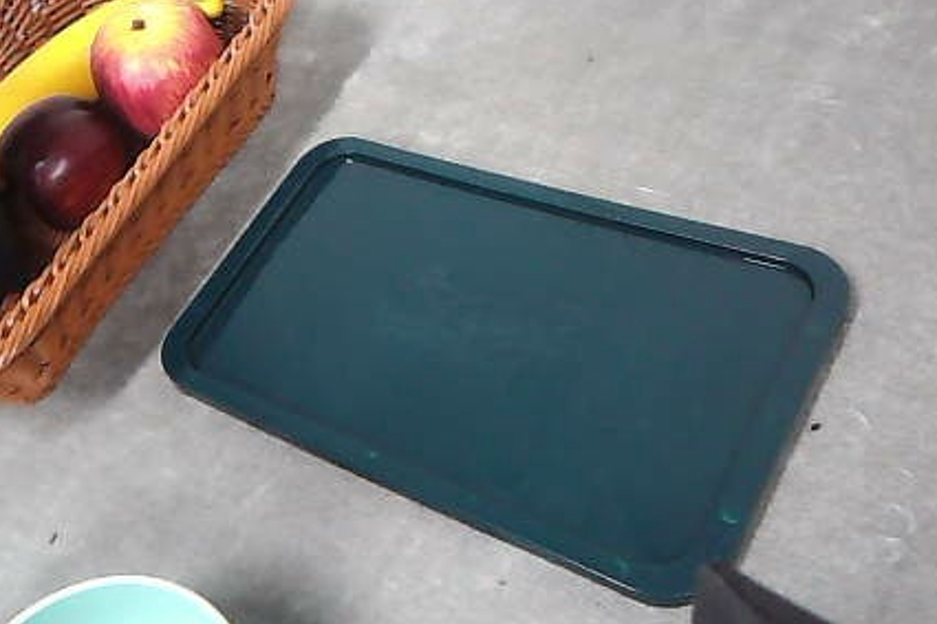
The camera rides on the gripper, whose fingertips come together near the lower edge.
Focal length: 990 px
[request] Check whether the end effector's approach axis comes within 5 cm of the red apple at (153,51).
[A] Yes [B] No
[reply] B
